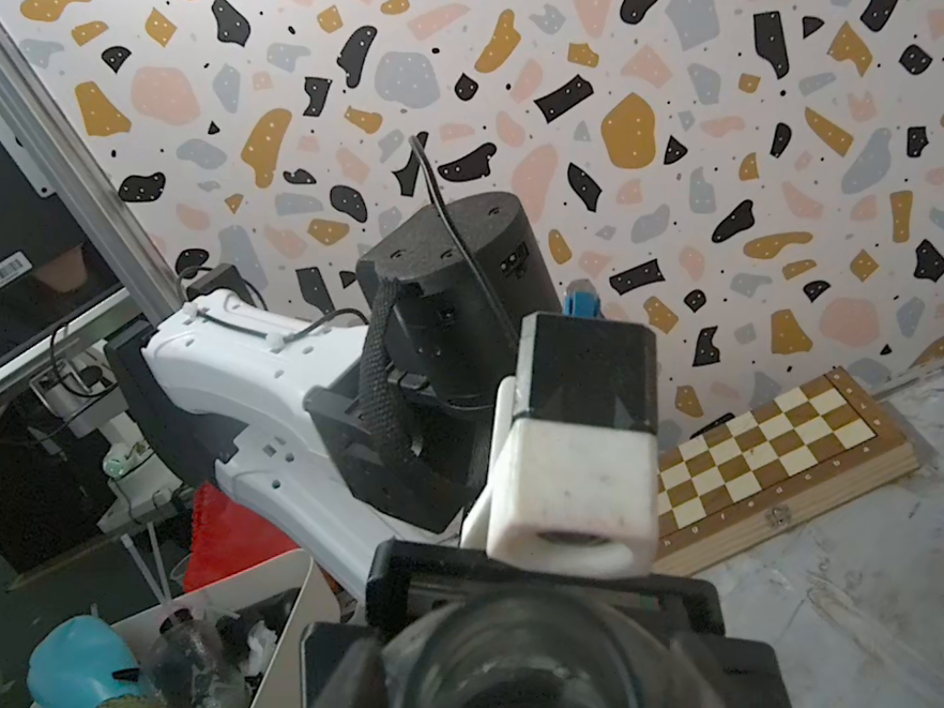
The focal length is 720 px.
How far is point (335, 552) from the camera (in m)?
0.450
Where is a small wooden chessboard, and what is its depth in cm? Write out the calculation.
Location: (809, 451)
Edge pixels: (739, 415), (790, 525)
Size in the image = √((790 - 739)² + (525 - 415)²) = 121 px
Real size ≈ 11.3 cm
Distance from the camera = focal length × real size / size in the image = 720 × 11.3 / 121 = 67.2 cm
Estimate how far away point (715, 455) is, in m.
0.672
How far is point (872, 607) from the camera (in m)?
0.508
